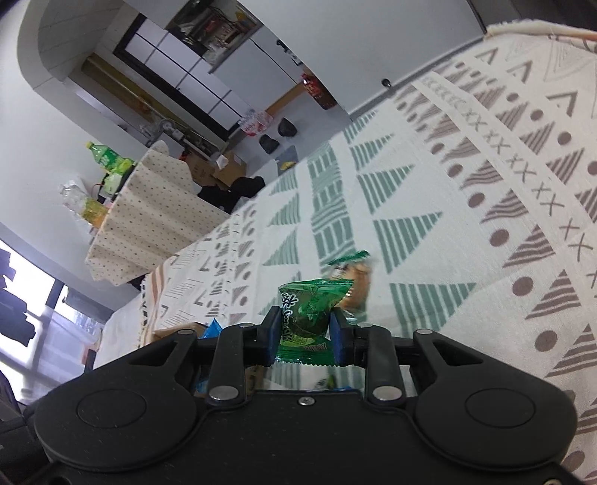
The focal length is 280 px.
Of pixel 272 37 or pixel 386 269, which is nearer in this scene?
pixel 386 269

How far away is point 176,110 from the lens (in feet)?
9.076

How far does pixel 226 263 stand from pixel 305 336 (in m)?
0.421

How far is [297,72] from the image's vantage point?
2.169 meters

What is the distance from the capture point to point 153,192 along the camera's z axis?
0.812 metres

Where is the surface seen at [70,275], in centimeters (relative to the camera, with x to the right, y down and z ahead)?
(-148.9, 19.1, 127.1)

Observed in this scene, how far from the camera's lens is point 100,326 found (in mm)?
2051

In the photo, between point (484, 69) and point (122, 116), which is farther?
point (122, 116)

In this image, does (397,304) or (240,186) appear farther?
(240,186)

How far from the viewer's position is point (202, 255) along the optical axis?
0.612m

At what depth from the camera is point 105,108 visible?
2055 mm

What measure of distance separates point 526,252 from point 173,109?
351.7 centimetres

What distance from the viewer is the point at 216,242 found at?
23.04 inches

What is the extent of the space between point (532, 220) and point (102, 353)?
146.4 centimetres

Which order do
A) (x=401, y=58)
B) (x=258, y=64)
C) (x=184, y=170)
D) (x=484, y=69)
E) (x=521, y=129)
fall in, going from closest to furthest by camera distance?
(x=521, y=129), (x=484, y=69), (x=184, y=170), (x=401, y=58), (x=258, y=64)

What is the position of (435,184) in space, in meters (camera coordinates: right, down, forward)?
(0.133, -0.062, 0.261)

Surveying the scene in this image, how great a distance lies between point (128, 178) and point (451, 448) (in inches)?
38.37

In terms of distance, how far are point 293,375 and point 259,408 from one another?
9.17 inches

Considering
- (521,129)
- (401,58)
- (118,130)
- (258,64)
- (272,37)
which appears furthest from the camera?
(258,64)

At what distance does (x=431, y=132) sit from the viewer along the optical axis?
0.296 metres

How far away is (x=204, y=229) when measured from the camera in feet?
3.013

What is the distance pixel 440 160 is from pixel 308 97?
2.129 meters

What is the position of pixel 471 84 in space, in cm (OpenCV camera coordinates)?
(21.9, -21.5, 27.8)
